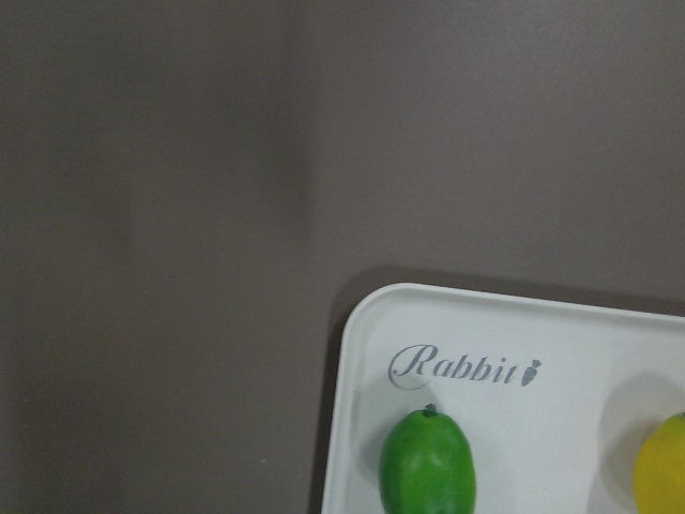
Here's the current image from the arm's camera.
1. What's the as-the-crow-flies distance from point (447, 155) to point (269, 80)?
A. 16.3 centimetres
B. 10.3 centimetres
B
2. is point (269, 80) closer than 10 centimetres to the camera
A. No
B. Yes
A
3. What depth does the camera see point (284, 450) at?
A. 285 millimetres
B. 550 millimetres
A
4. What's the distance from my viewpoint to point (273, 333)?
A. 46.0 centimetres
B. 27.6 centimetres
B
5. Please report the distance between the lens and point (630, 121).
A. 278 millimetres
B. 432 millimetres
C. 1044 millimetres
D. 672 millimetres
A
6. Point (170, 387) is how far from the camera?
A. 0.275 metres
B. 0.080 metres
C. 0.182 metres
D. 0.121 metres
A
